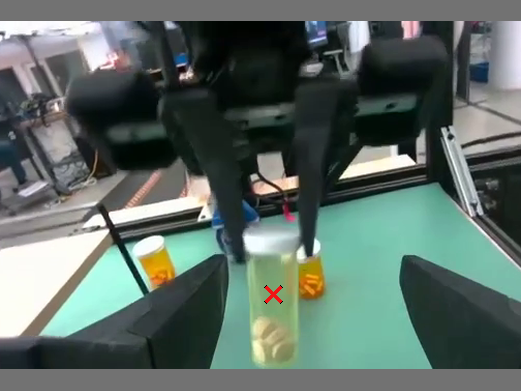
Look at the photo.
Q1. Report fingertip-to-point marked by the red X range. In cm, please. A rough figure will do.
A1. 3

